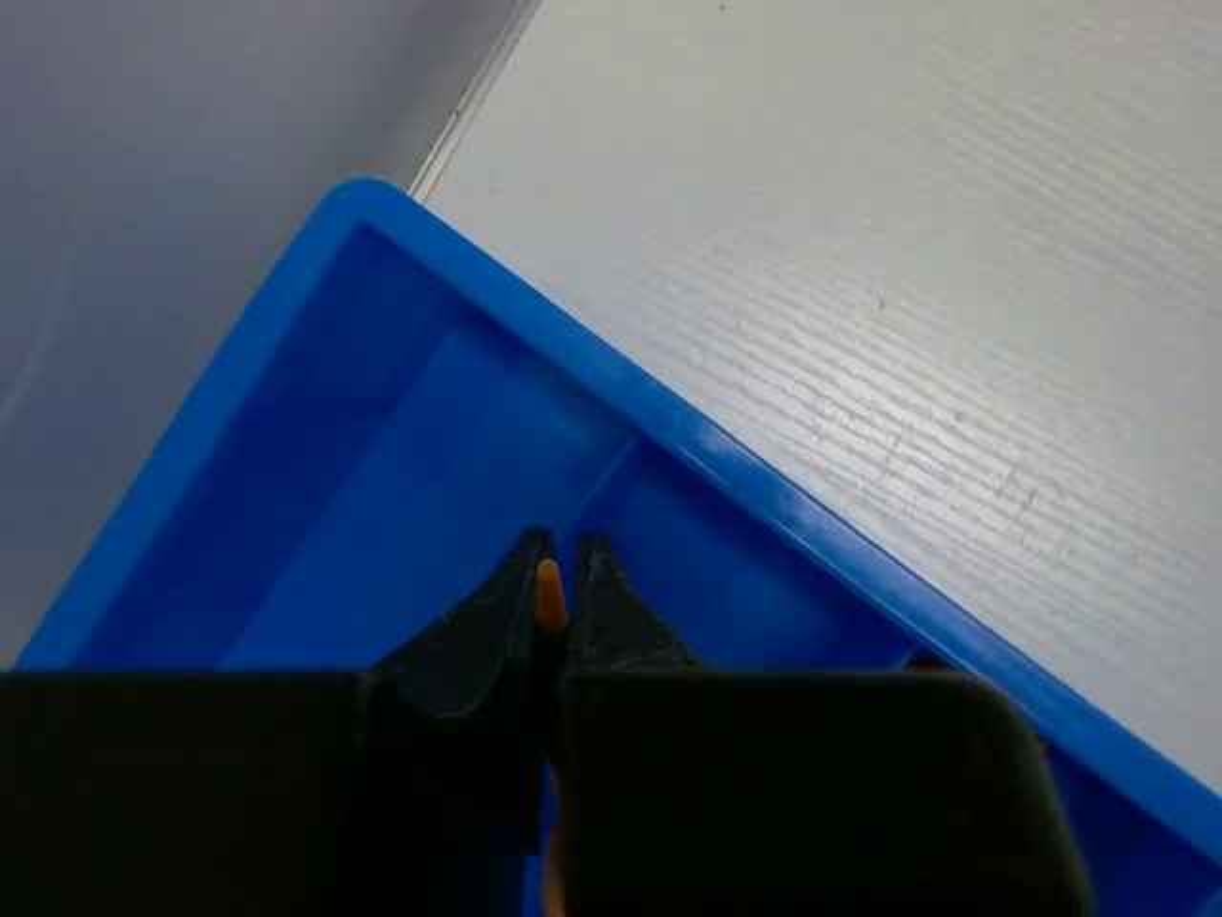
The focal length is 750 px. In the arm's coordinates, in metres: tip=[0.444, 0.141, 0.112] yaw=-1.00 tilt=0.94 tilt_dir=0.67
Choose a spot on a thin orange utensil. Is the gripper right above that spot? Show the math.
Thin orange utensil: pixel (550, 589)
Spot straight below the gripper: (625, 532)
Offset right in the picture ≈ 0.005 m (as if seen from straight overhead; perspective puts the point's pixel left of the landing spot)
Offset up in the picture ≈ -0.004 m
Picture right, in the arm's axes = (cos(yaw), sin(yaw)) = (cos(-1.00), sin(-1.00)) = (0.540, -0.841)
Picture up, in the arm's axes = (-sin(yaw), cos(yaw)) = (0.841, 0.540)
Move = offset right * picture right + offset up * picture up = 0.005 * (0.540, -0.841) + (-0.004) * (0.841, 0.540) = (-0.001, -0.006) m
Goal = tip + move = (0.444, 0.141) + (-0.001, -0.006) = (0.443, 0.135) m
Distance to move = sqrt((-0.001)^2 + (-0.006)^2) = 0.006 m
Lined up (within 0.02 m)? 0.006 < 0.02, so yes
